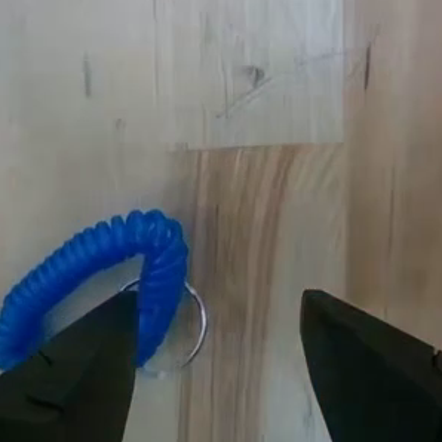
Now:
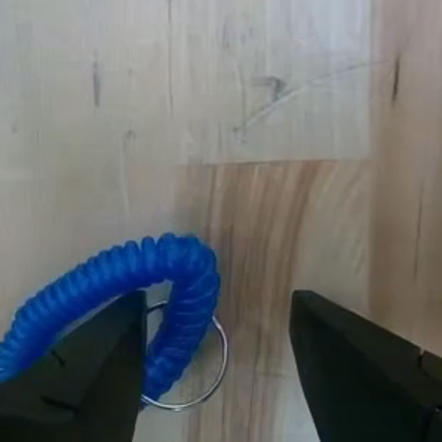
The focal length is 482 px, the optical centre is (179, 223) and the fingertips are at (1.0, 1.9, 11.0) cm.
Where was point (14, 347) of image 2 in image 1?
[4, 332]
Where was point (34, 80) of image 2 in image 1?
[29, 73]
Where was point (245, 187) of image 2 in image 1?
[228, 170]
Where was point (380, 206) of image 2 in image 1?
[355, 187]
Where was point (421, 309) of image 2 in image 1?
[396, 285]
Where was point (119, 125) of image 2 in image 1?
[109, 114]
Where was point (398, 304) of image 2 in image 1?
[374, 280]
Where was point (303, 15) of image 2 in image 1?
[280, 8]
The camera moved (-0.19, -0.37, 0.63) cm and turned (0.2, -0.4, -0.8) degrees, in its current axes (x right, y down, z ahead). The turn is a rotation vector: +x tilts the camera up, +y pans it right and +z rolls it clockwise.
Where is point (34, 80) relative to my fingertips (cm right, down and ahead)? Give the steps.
Same point in image 1: (29, 73)
Lens distortion: small
Without the rotation = (29, 73) rotated by (-0.2, 0.4, 0.8) degrees = (35, 73)
Parallax in y = 73 - 80 = -7 px, too small to triangulate
Depth: about 10.7 cm
Right of the camera = (x - centre x) * depth / focal length = (34 - 179) * 10.7 / 482 = -3.2 cm
Down from the camera = (y - centre y) * depth / focal length = (80 - 223) * 10.7 / 482 = -3.2 cm
Offset = (right, down, depth) - fingertips = (-3.2, -3.2, 10.7) - (1.0, 1.9, 11.0) = (-4.2, -5.1, -0.3) cm
If I closed now, would that point be between the fingertips? no
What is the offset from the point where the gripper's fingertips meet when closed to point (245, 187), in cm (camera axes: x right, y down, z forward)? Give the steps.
Same point in image 1: (228, 170)
Lens distortion: small
Without the rotation = (228, 170) rotated by (-0.2, 0.4, 0.8) degrees = (232, 172)
Parallax in y = 172 - 187 = -15 px
Pixels from centre = 172 - 223 = -51 px
Depth = (focal length * move down - pixels from centre * move ahead) / parallax = (482 * (-0.37) - (-51) * 0.63) / (-15) = (-178.34 - (-32.13)) / (-15) = -146.21 / (-15) = 9.7 cm
Right of the camera = (x - centre x) * depth / focal length = (245 - 179) * 9.7 / 482 = 1.3 cm
Down from the camera = (y - centre y) * depth / focal length = (187 - 223) * 9.7 / 482 = -0.7 cm
Offset = (right, down, depth) - fingertips = (1.3, -0.7, 9.7) - (1.0, 1.9, 11.0) = (0.3, -2.6, -1.3) cm
If I closed now, would that point be between the fingertips? no
